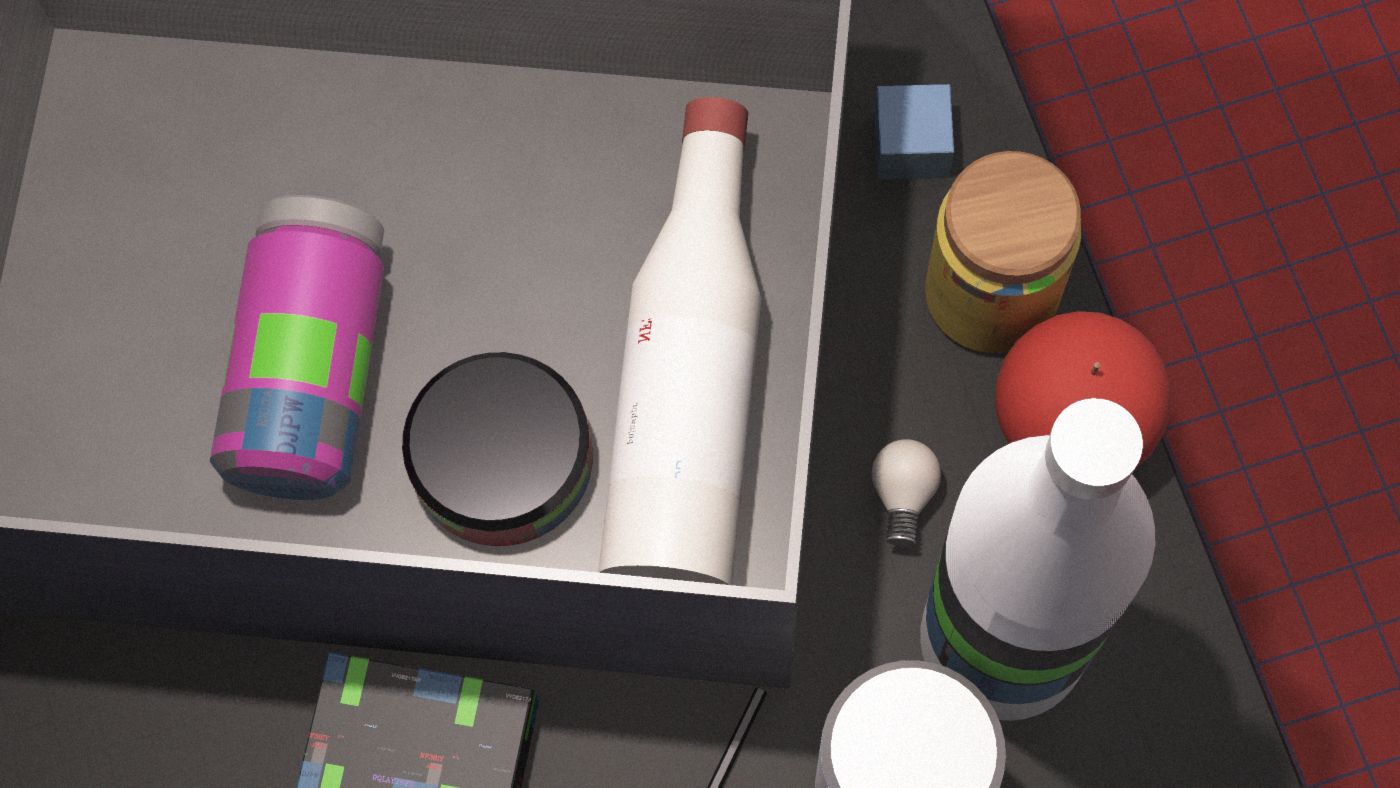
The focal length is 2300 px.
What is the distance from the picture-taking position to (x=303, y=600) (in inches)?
37.94

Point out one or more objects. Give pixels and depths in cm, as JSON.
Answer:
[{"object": "block", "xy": [913, 131], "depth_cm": 108.8}]

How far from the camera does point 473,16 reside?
108.8cm

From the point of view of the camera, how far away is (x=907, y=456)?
103.7cm

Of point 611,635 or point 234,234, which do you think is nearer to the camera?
point 611,635

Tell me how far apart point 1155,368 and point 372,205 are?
0.382 metres

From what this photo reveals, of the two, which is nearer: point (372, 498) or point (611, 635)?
point (611, 635)

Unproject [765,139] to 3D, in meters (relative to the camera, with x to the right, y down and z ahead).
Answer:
(0.032, -0.124, 1.119)

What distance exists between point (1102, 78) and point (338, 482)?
1042mm

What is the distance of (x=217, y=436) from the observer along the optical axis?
102.6cm

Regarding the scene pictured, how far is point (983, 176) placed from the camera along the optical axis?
39.47 inches

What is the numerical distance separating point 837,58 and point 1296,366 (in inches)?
38.20

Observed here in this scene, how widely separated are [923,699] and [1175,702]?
0.540 feet

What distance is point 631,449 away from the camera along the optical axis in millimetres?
1015

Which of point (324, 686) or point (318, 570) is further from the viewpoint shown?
point (324, 686)

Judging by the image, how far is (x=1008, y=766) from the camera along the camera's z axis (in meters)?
1.023

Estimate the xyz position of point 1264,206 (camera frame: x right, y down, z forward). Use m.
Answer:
(0.457, -0.152, 1.859)

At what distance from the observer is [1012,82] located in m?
1.128
